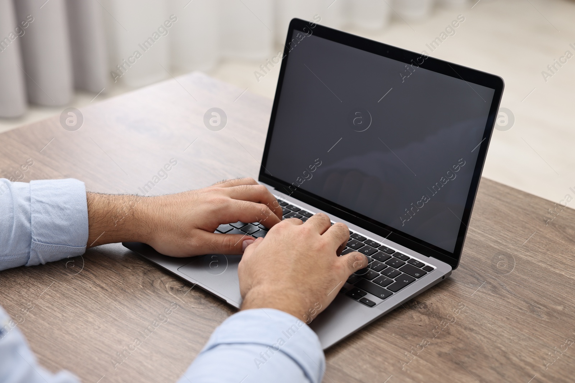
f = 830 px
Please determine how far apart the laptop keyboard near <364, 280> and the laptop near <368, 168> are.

157mm

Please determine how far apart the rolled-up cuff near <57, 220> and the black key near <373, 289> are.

354mm

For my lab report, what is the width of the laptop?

253mm

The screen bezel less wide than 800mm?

Yes

